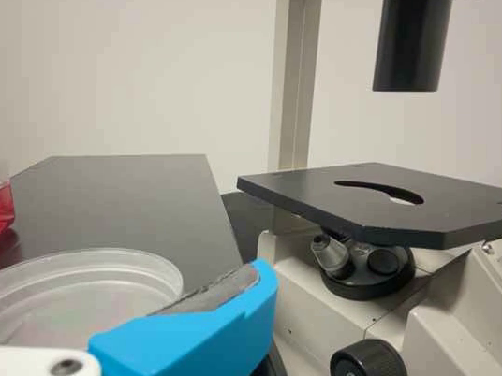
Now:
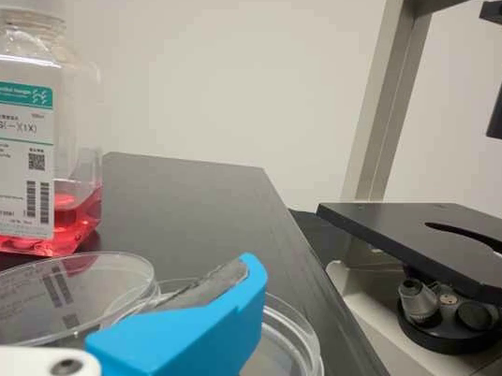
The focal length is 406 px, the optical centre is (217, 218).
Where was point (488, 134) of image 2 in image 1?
[374, 88]
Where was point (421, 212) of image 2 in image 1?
[337, 173]
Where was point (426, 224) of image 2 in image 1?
[335, 182]
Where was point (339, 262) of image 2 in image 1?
[267, 231]
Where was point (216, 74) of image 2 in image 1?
[156, 68]
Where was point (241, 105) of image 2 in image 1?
[185, 96]
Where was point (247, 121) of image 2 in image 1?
[194, 111]
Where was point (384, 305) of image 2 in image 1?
[311, 265]
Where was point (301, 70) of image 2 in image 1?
[239, 55]
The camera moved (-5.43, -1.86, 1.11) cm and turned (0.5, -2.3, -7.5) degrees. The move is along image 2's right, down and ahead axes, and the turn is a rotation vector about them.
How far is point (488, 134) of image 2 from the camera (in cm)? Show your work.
Match in image 1: (374, 88)
Lens distortion: small
Without the rotation = (374, 88) rotated by (-0.5, 2.3, 7.5) degrees = (408, 113)
Disparity in x = 408 - 488 = -80 px
Pixels from centre = 408 - 217 = 191 px
Depth = (focal length × move right - pixels from centre × move ahead) / disparity = (406 × (-5.43) - 191 × 1.11) / (-80) = (-2204.58 - 212.01) / (-80) = -2416.59 / (-80) = 30.2 cm
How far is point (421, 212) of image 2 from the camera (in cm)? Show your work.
Match in image 1: (337, 173)
Lens distortion: small
Without the rotation = (337, 173) rotated by (-0.5, 2.3, 7.5) degrees = (360, 193)
Disparity in x = 360 - 421 = -61 px
Pixels from centre = 360 - 217 = 143 px
Depth = (focal length × move right - pixels from centre × move ahead) / disparity = (406 × (-5.43) - 143 × 1.11) / (-61) = (-2204.58 - 158.73) / (-61) = -2363.31 / (-61) = 38.7 cm
